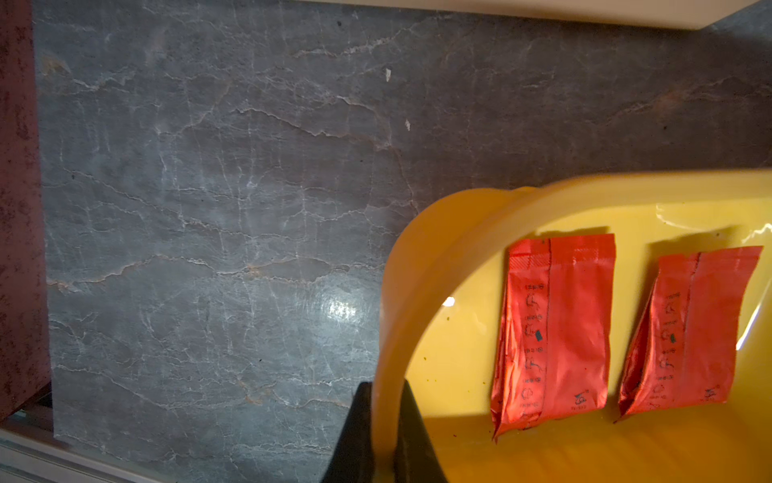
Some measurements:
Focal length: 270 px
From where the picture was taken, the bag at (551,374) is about 13.6 cm away.
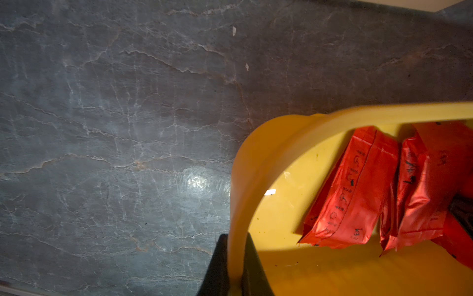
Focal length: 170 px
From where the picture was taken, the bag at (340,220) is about 13.2 cm away.
